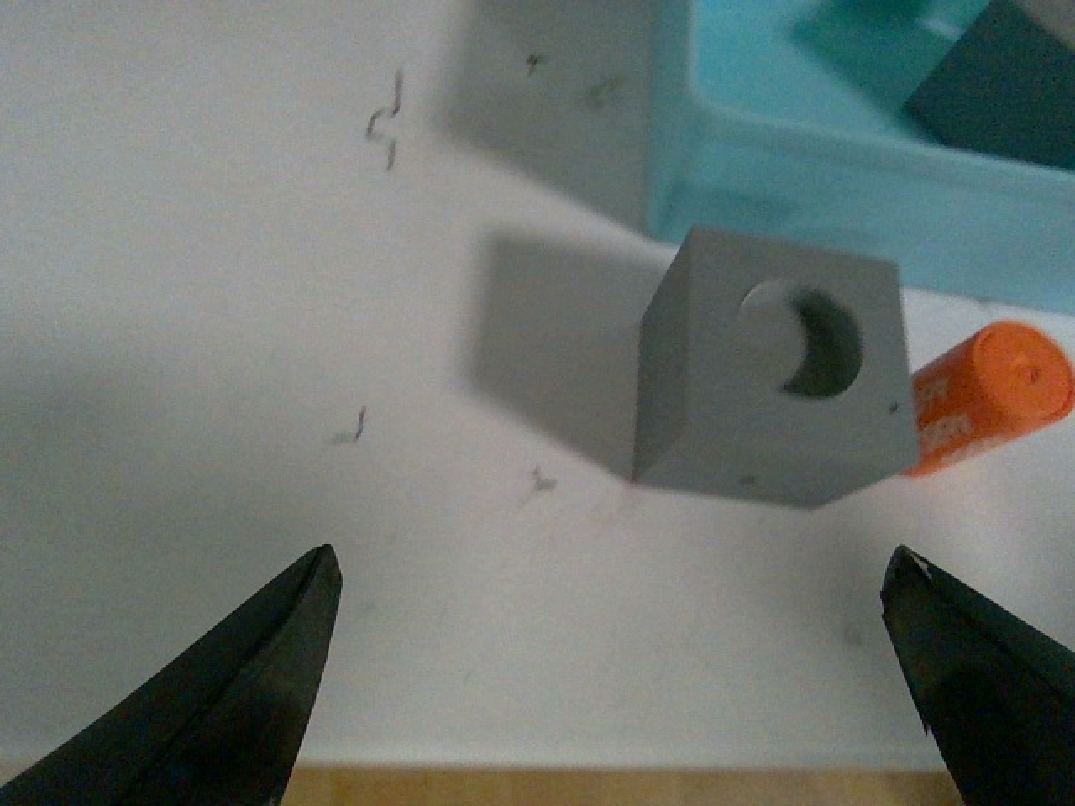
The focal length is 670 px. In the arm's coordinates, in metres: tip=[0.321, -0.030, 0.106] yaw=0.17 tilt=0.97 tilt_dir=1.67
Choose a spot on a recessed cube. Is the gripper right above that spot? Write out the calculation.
Recessed cube: at (773, 368)
Where the gripper would land: (491, 665)
Error right in the image: about 0.102 m
Error up in the image: about 0.108 m
Image right, in the arm's axes = (cos(yaw), sin(yaw)) = (cos(0.17), sin(0.17)) = (0.986, 0.169)
Image up, in the arm's axes = (-sin(yaw), cos(yaw)) = (-0.169, 0.986)
Move = error right * image right + error up * image up = 0.102 * (0.986, 0.169) + 0.108 * (-0.169, 0.986) = (0.082, 0.124) m
New position = tip + move = (0.321, -0.030) + (0.082, 0.124) = (0.403, 0.094) m
Distance to move = sqrt(0.082^2 + 0.124^2) = 0.149 m
Lined up (within 0.02 m)? 0.149 >= 0.02, so no
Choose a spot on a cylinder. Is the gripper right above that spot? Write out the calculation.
Cylinder: at (986, 397)
Where the gripper would land: (491, 665)
Error right in the image: about 0.187 m
Error up in the image: about 0.099 m
Image right, in the arm's axes = (cos(yaw), sin(yaw)) = (cos(0.17), sin(0.17)) = (0.986, 0.169)
Image up, in the arm's axes = (-sin(yaw), cos(yaw)) = (-0.169, 0.986)
Move = error right * image right + error up * image up = 0.187 * (0.986, 0.169) + 0.099 * (-0.169, 0.986) = (0.168, 0.129) m
New position = tip + move = (0.321, -0.030) + (0.168, 0.129) = (0.489, 0.099) m
Distance to move = sqrt(0.168^2 + 0.129^2) = 0.212 m
Lined up (within 0.02 m)? 0.212 >= 0.02, so no
